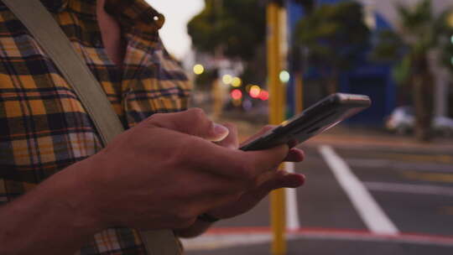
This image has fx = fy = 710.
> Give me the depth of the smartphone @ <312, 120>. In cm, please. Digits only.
59.4
